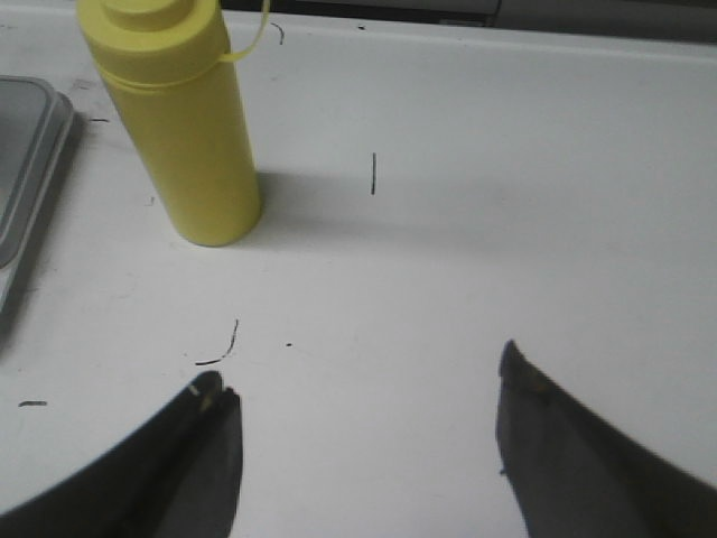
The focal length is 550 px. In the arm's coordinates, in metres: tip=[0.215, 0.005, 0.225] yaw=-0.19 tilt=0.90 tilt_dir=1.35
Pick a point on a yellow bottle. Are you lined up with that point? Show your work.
Yellow bottle: at (158, 50)
Spot straight below the gripper: (358, 518)
Offset right in the image ≈ -0.082 m
Offset up in the image ≈ 0.160 m
Image right, in the arm's axes = (cos(yaw), sin(yaw)) = (cos(-0.19), sin(-0.19)) = (0.982, -0.189)
Image up, in the arm's axes = (-sin(yaw), cos(yaw)) = (0.189, 0.982)
Move = offset right × image right + offset up × image up = -0.082 × (0.982, -0.189) + 0.160 × (0.189, 0.982) = (-0.050, 0.173) m
New position = tip + move = (0.215, 0.005) + (-0.050, 0.173) = (0.165, 0.178) m
Distance to move = √((-0.050)² + 0.173²) = 0.180 m
Lined up (within 0.02 m)? 0.180 ≥ 0.02, so no
